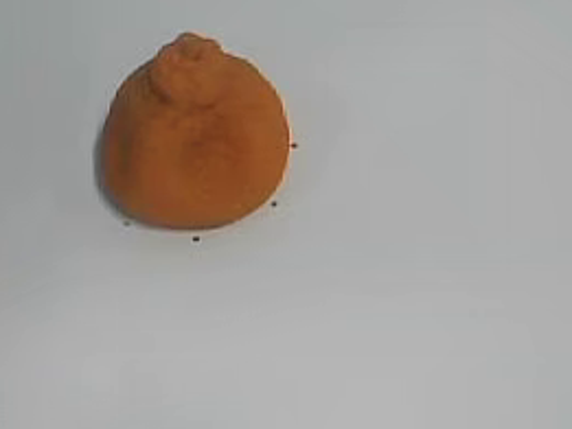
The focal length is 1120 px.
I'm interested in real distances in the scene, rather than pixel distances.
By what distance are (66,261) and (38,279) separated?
14 millimetres

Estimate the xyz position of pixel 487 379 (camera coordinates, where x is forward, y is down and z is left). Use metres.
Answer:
(0.418, 0.060, -0.073)

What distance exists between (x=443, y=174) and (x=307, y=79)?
0.287ft

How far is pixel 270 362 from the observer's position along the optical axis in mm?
428

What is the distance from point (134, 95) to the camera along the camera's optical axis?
0.471 m

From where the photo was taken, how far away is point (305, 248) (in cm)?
46.6

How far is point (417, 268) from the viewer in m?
0.456

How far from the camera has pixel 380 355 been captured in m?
0.428

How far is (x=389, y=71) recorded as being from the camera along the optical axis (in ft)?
1.767

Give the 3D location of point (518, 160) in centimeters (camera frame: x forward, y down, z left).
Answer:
(49.3, -2.3, -10.0)

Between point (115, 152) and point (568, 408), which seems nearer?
point (568, 408)

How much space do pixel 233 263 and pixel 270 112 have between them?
0.228 ft

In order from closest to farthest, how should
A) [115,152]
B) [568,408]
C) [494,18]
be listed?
[568,408] < [115,152] < [494,18]

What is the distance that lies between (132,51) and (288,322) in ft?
0.624

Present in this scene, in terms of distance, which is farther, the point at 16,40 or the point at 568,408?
the point at 16,40

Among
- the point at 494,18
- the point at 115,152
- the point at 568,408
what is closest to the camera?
the point at 568,408

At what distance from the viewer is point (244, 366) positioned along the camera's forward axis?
0.427 metres

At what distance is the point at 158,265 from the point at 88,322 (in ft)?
0.126

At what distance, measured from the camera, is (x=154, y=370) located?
0.428 metres

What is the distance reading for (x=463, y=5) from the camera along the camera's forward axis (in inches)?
22.39

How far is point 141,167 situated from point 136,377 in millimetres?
89

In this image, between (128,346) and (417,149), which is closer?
(128,346)

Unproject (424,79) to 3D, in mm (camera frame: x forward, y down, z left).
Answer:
(532, -63, -65)
